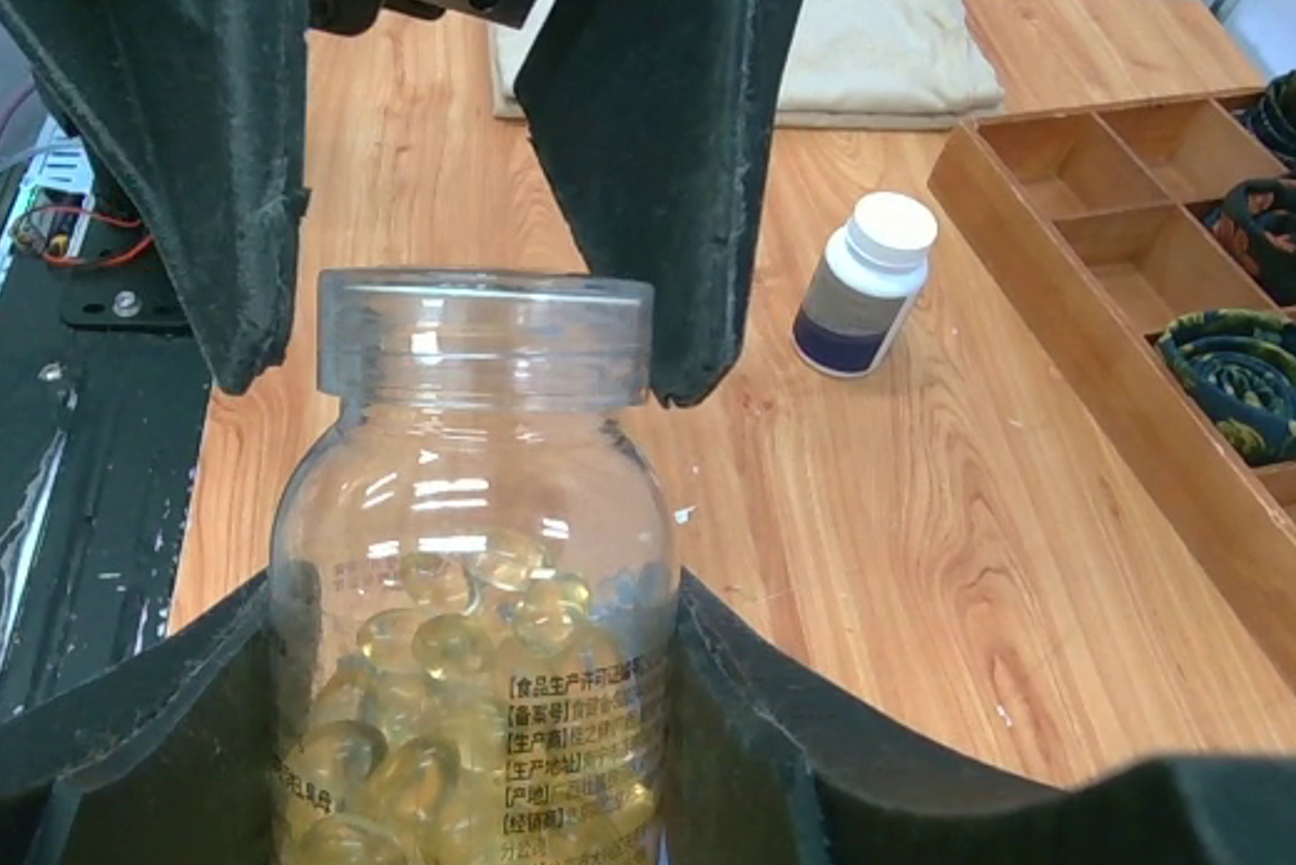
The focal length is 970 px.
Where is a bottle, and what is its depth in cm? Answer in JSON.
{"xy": [871, 272], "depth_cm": 45.5}
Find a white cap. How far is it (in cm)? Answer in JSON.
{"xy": [893, 230], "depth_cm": 44.5}
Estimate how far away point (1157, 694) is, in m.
0.414
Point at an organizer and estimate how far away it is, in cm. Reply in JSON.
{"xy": [1065, 243], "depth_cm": 50.7}
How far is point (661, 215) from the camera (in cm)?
13.6
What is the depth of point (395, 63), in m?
0.644
